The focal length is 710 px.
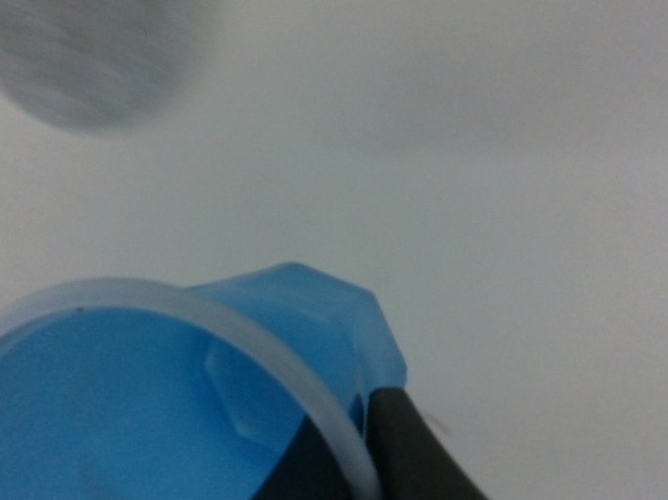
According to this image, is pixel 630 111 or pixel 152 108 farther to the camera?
pixel 152 108

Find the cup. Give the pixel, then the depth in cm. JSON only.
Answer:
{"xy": [116, 432], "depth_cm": 15.7}

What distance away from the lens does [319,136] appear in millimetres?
256

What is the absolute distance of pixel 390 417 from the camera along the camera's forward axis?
0.104 m

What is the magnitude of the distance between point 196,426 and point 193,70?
0.144m

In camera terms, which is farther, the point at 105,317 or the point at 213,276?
the point at 213,276

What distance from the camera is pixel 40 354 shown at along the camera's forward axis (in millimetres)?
162

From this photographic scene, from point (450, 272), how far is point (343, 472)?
166 millimetres

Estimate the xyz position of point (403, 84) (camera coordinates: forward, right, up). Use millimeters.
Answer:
(251, 24, 58)

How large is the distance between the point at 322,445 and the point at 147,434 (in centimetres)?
7.9

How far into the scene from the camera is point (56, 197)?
10.69 inches

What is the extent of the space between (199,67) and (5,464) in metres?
0.163

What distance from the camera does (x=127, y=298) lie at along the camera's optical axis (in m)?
0.264

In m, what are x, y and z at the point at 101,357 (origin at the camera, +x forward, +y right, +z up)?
(0.160, -0.053, -0.024)

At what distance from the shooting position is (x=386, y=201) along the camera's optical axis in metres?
0.253

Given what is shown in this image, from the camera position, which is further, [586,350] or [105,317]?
[586,350]

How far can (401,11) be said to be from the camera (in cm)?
25.1

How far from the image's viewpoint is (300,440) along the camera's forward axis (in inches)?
3.80
